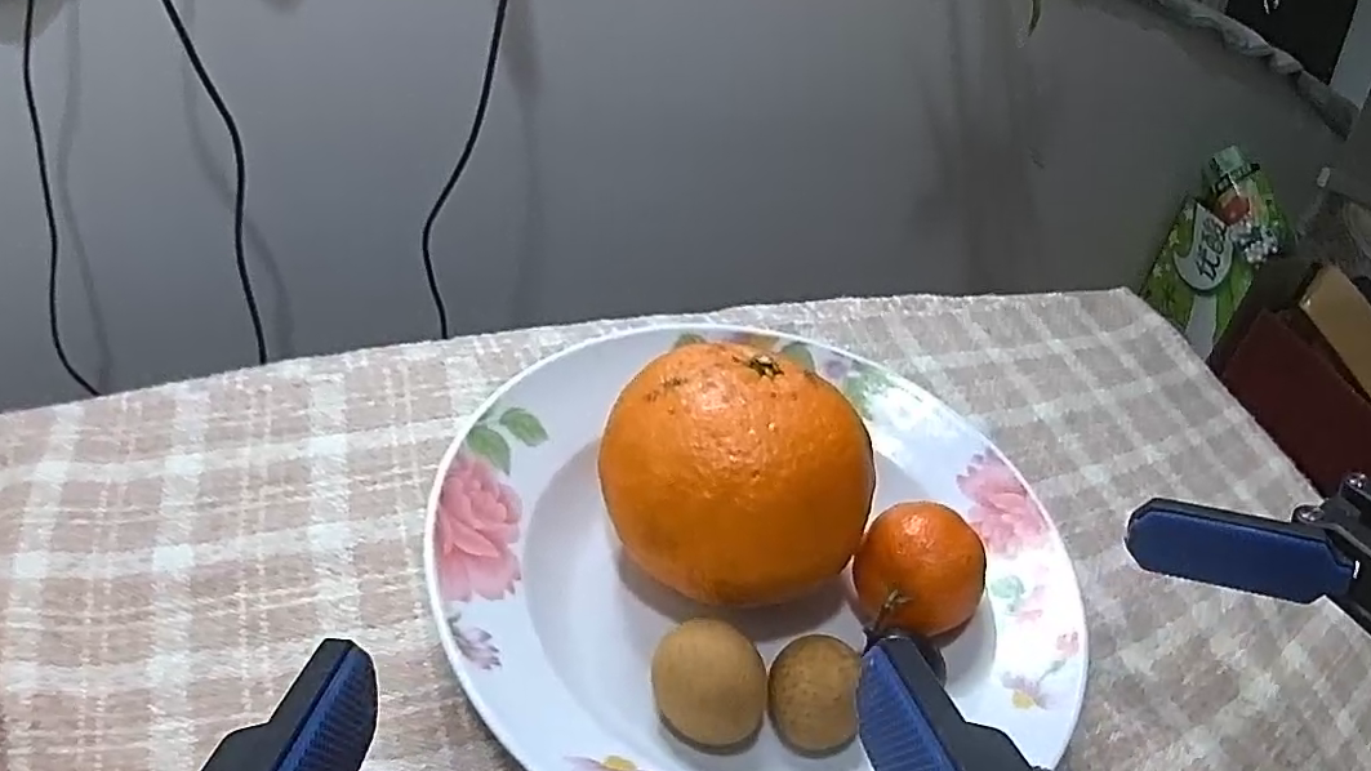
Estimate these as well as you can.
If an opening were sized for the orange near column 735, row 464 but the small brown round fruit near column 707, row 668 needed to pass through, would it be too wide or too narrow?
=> too wide
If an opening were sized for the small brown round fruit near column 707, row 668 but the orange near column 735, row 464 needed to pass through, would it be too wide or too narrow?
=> too narrow
